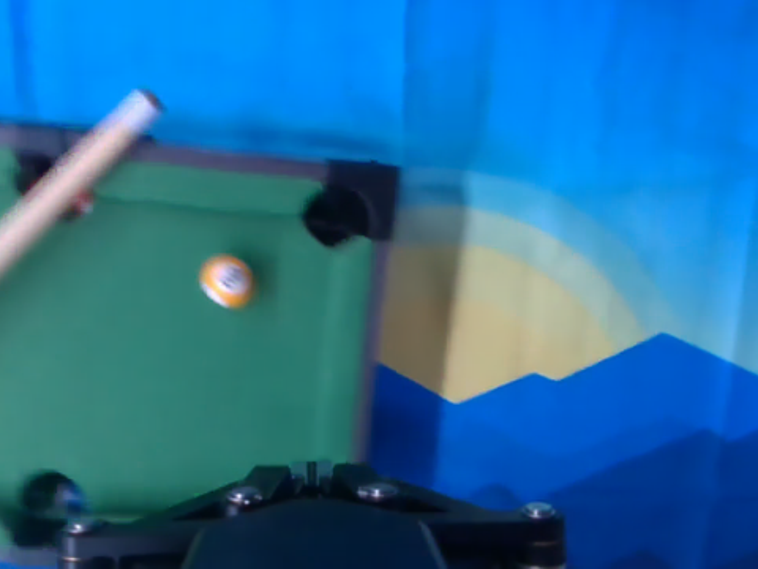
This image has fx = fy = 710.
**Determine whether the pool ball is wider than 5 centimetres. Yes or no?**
No.

